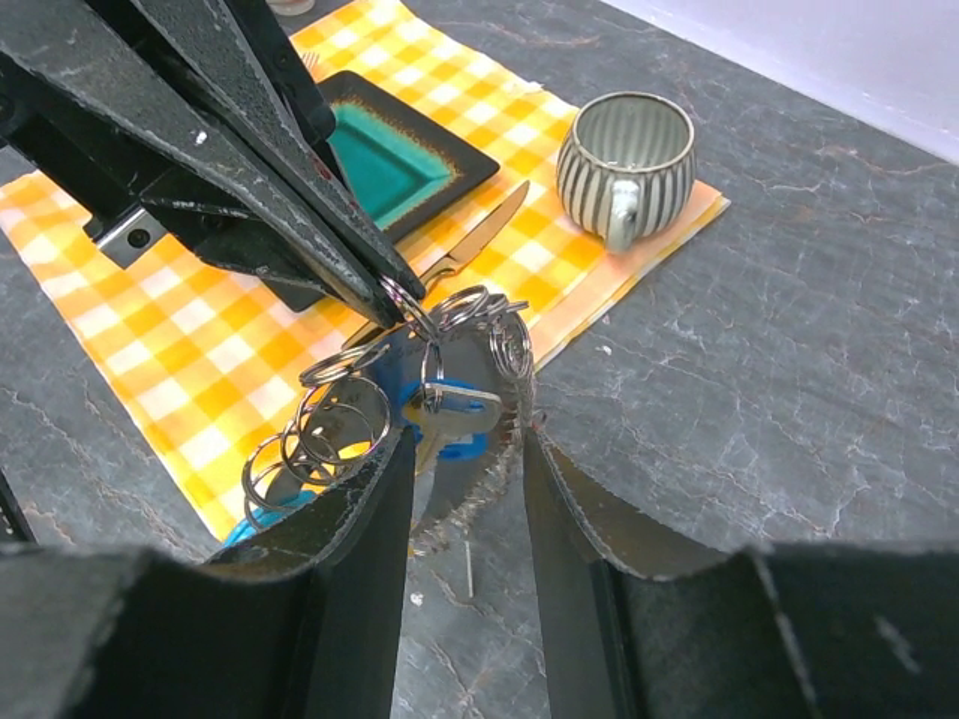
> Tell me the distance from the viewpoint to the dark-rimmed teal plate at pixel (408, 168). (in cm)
49.3 cm
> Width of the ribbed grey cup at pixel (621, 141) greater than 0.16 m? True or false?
False
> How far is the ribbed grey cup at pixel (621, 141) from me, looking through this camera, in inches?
17.6 in
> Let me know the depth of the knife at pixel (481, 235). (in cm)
45.9 cm
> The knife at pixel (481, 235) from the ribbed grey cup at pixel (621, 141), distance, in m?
0.128 m
